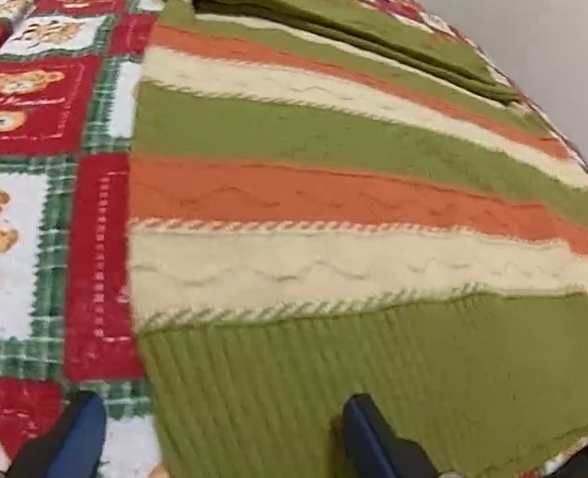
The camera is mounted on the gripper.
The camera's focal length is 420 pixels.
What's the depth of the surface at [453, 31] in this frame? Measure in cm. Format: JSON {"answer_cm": 73.2}
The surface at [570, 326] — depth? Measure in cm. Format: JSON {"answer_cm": 19.9}
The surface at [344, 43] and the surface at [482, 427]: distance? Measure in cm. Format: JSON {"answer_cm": 31.8}
